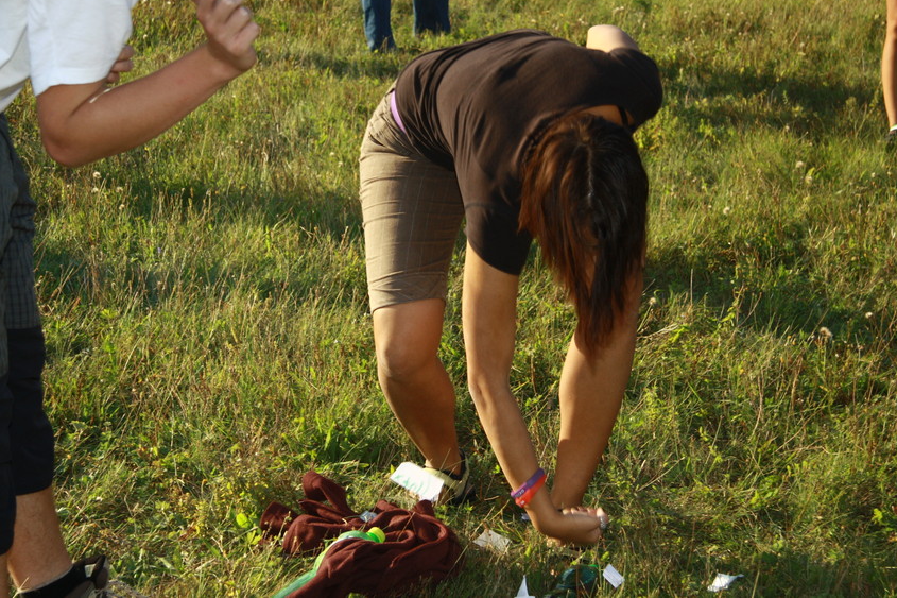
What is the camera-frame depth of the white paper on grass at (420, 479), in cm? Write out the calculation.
Edges: (395, 469), (439, 497)
Physical size across the line of sight ≈ 15.7 cm
Size in pixels = √((439 − 395)² + (497 − 469)²) = 52 px
Focal length ≈ 1000 px
Distance from the camera = focal length × physical size ÷ size in pixels = 1000 × 15.7 ÷ 52 = 301.9 cm
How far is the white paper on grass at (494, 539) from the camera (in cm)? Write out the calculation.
Edges: (478, 536), (508, 549)
Physical size across the line of sight ≈ 9.2 cm
Size in pixels = √((508 − 478)² + (549 − 536)²) = 33 px
Distance from the camera = focal length × physical size ÷ size in pixels = 1000 × 9.2 ÷ 33 = 278.8 cm
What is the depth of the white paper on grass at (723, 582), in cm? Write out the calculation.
Edges: (707, 590), (743, 576)
Physical size across the line of sight ≈ 10.3 cm
Size in pixels = √((743 − 707)² + (590 − 576)²) = 39 px
Distance from the camera = focal length × physical size ÷ size in pixels = 1000 × 10.3 ÷ 39 = 264.1 cm
